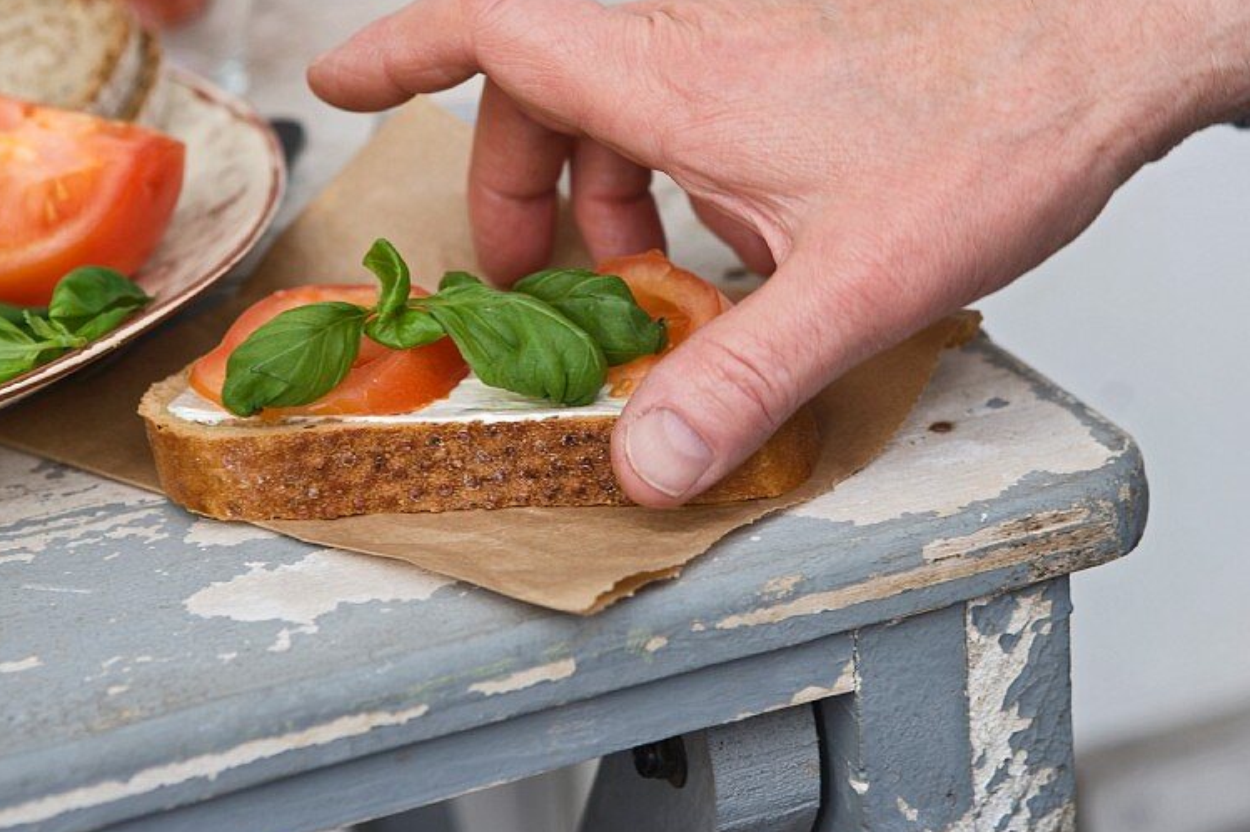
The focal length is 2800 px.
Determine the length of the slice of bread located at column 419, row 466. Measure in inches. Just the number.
5.2

